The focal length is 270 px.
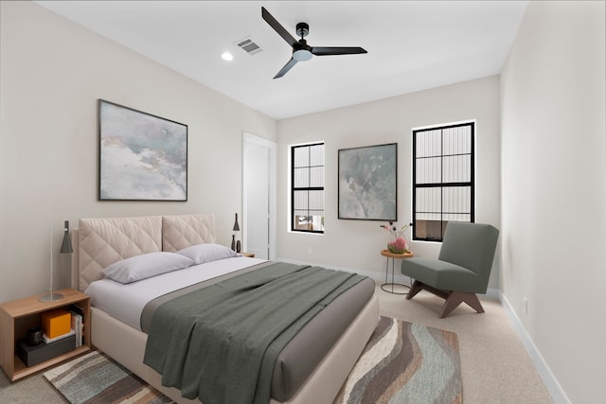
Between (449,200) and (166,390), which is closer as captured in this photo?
(166,390)

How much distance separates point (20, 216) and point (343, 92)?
390 centimetres

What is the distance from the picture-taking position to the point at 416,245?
4043 millimetres

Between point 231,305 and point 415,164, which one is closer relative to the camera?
point 231,305

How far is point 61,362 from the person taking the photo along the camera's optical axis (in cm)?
206

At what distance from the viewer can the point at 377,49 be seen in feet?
9.71

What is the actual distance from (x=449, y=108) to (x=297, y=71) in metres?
2.22

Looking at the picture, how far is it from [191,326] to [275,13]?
2.55m

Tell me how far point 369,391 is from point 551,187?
1838 mm

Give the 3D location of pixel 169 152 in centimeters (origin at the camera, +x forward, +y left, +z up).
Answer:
(336, 167, 61)

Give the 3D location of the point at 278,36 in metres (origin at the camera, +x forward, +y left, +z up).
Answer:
(2.70, 0.24, 1.66)

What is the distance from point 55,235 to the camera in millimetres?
2430

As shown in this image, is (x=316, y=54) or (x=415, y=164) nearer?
(x=316, y=54)

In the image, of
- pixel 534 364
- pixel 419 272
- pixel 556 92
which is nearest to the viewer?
pixel 556 92

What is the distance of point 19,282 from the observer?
2.23 meters

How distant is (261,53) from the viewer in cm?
303

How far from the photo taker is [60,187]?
2.45 metres

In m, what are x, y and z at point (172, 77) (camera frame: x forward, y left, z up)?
(3.43, 1.66, 1.59)

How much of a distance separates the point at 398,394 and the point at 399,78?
3.53 meters

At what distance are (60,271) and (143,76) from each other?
2209 mm

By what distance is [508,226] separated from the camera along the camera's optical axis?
304 cm

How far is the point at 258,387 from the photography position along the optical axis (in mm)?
1269

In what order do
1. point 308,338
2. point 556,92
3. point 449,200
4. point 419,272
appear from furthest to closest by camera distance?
point 449,200, point 419,272, point 556,92, point 308,338
